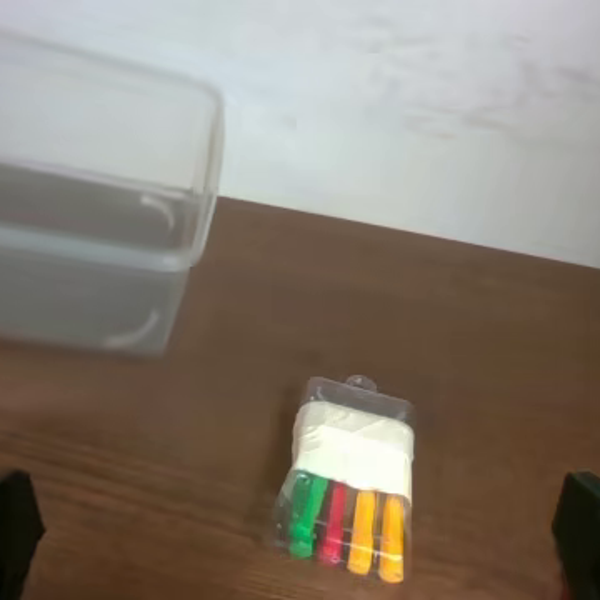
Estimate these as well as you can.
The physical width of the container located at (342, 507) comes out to 6.2 cm.
